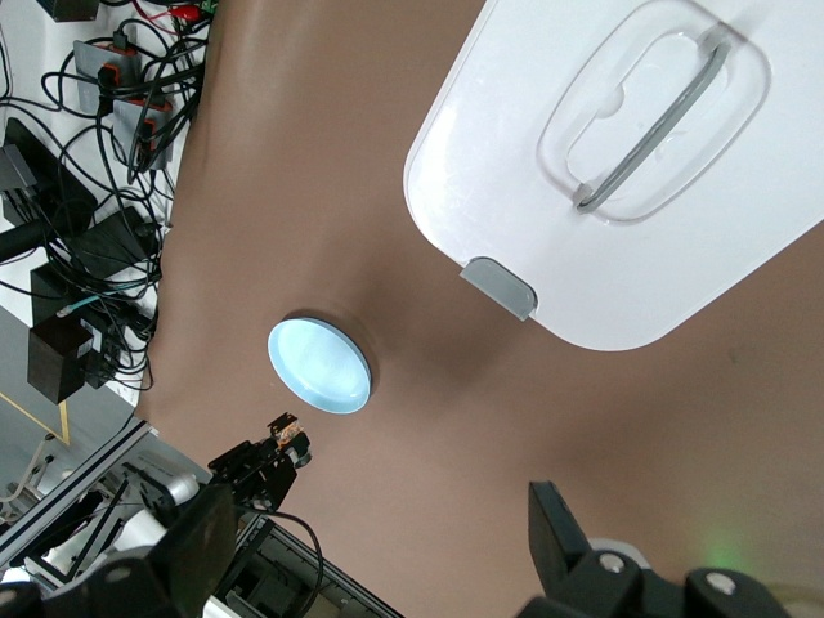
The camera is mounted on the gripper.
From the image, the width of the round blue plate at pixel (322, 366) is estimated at 7.0 inches.
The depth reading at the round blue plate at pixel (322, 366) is 30.1 inches.
